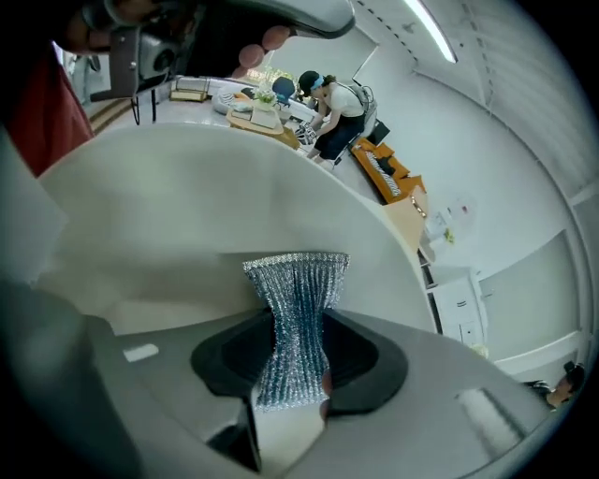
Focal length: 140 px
The surface at (402, 154) nearer to the lens than the surface at (274, 117)?
Options: Yes | No
No
For this image, is the camera closer to the surface at (387, 198) or not, when compared with the surface at (365, 166)?
Options: No | Yes
Yes
Camera distance of the surface at (406, 126)?
Options: 6.4 feet | 16.7 feet | 10.4 feet
6.4 feet
